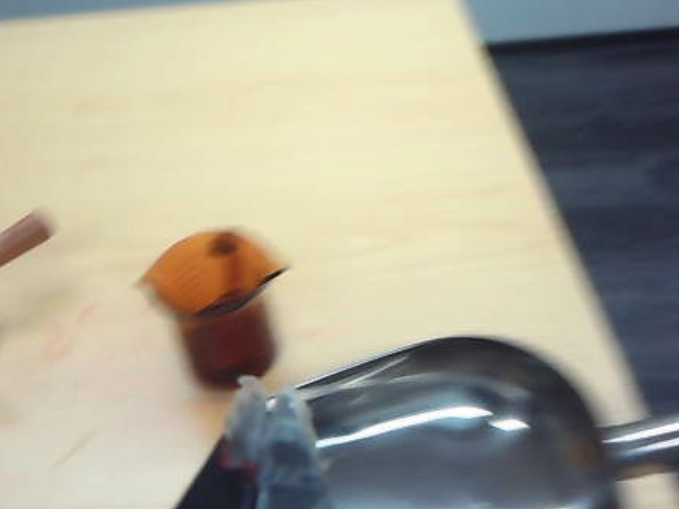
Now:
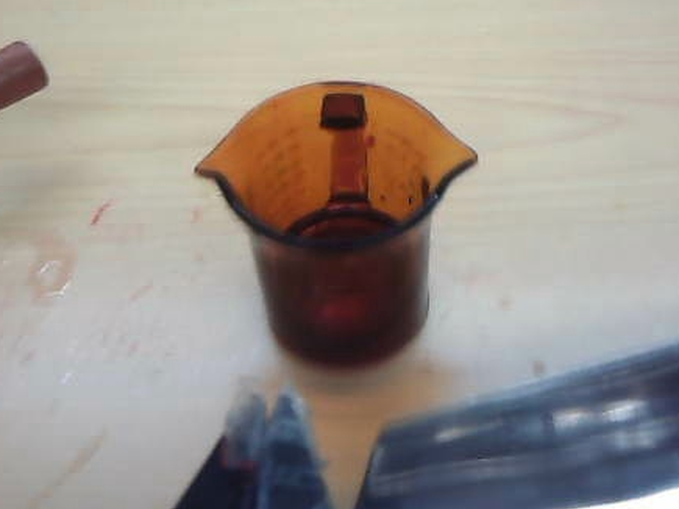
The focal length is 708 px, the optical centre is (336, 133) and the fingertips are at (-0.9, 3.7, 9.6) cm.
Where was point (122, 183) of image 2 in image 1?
[100, 292]
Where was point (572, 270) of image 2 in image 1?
[362, 328]
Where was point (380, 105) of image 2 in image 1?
[241, 242]
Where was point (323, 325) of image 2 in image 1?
[215, 364]
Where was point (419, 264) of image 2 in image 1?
[263, 325]
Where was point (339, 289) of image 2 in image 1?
[222, 342]
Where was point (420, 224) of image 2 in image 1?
[254, 301]
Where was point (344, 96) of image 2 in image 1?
[223, 237]
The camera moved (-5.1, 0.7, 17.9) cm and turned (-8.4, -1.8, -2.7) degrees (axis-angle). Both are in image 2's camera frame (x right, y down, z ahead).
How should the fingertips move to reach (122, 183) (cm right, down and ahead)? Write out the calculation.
Same point in image 1: (100, 292)
Lens distortion: small
Without the rotation = (100, 292) rotated by (8.4, 1.8, 2.7) degrees = (124, 174)
Shift in y = 174 - 183 = -9 px, too small to triangulate
Depth ≈ 26.2 cm
Right of the camera = (x - centre x) × depth / focal length = (122 - 336) × 26.2 / 708 = -7.9 cm
Down from the camera = (y - centre y) × depth / focal length = (183 - 133) × 26.2 / 708 = 1.9 cm
Offset = (right, down, depth) - fingertips = (-7.9, 1.9, 26.2) - (-0.9, 3.7, 9.6) = (-7.0, -1.8, 16.6) cm
Would the fingertips close on that exact spot? no
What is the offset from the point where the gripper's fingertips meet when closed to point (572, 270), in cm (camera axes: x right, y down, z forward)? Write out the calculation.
Same point in image 1: (362, 328)
Lens distortion: small
Without the rotation = (362, 328) rotated by (8.4, 1.8, 2.7) degrees = (377, 222)
Shift in x = 377 - 572 = -195 px
Pixels from centre = 377 - 336 = 41 px
Depth = (focal length × move right - pixels from centre × move ahead) / shift = (708 × (-5.1) - 41 × 17.9) / (-195) = (-3610.8 - 733.9) / (-195) = -4344.7 / (-195) = 22.3 cm
Right of the camera = (x - centre x) × depth / focal length = (572 - 336) × 22.3 / 708 = 7.4 cm
Down from the camera = (y - centre y) × depth / focal length = (270 - 133) × 22.3 / 708 = 4.3 cm
Offset = (right, down, depth) - fingertips = (7.4, 4.3, 22.3) - (-0.9, 3.7, 9.6) = (8.3, 0.6, 12.7) cm
Would the fingertips close on that exact spot? no
